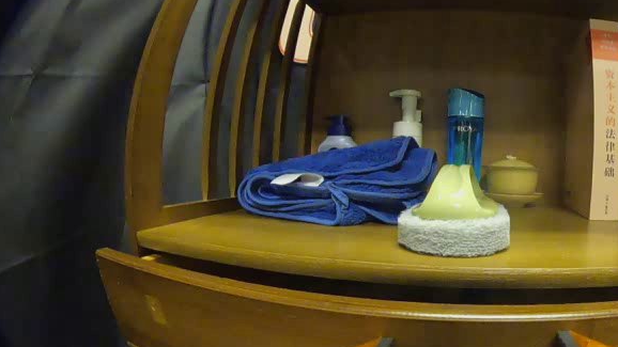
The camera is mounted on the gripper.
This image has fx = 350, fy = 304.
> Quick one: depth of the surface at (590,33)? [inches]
Along the camera's viewing axis, the surface at (590,33) is 11.4 inches out.
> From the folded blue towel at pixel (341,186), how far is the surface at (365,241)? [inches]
Straight-line distance, the folded blue towel at pixel (341,186) to the surface at (365,241): 3.5 inches.
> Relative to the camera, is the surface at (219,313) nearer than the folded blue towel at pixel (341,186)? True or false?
True.
